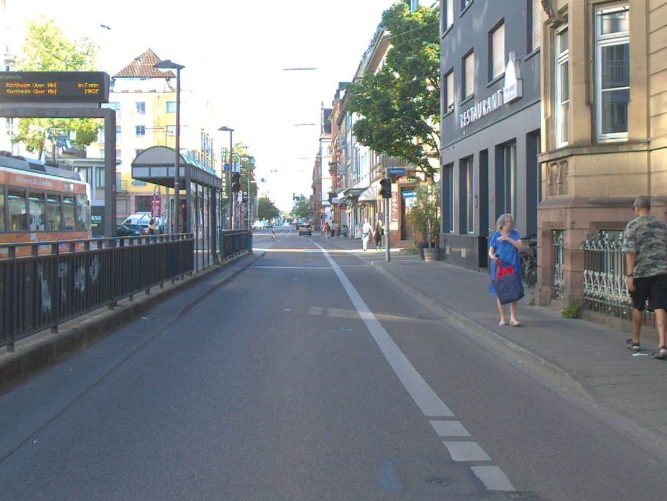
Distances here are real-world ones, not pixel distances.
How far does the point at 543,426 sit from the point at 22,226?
20.9m

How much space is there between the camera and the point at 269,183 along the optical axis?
241ft

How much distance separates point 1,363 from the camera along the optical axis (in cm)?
801

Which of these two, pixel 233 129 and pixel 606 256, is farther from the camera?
pixel 233 129

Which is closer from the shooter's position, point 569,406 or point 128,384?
point 569,406

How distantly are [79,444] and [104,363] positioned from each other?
3.46 metres

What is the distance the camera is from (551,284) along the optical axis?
1617 cm

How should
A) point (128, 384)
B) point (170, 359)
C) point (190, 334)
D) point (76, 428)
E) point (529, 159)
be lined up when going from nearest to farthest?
point (76, 428) < point (128, 384) < point (170, 359) < point (190, 334) < point (529, 159)

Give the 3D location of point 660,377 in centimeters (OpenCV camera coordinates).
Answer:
(318, 118, 893)

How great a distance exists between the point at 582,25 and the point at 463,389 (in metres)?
7.69

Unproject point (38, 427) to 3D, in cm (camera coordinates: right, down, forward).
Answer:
(-224, 128, 688)

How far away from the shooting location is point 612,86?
47.2ft

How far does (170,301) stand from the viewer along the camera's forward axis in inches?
633

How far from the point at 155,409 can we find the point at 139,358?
2.75m

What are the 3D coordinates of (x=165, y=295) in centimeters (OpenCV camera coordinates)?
(-290, 74, 1560)

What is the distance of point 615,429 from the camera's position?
7248 mm

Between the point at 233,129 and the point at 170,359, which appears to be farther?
the point at 233,129

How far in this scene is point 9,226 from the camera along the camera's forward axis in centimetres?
2432

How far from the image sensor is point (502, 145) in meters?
24.5

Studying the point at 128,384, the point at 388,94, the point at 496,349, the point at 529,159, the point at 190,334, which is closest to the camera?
the point at 128,384

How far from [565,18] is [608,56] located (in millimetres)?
1948

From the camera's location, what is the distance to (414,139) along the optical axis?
154 ft

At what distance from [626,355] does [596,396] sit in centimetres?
170
